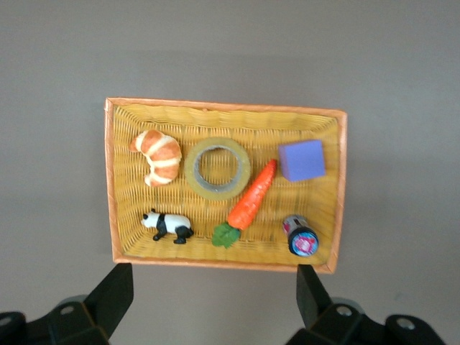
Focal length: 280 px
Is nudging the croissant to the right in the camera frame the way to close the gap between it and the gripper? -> Yes
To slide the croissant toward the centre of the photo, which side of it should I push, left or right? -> Left
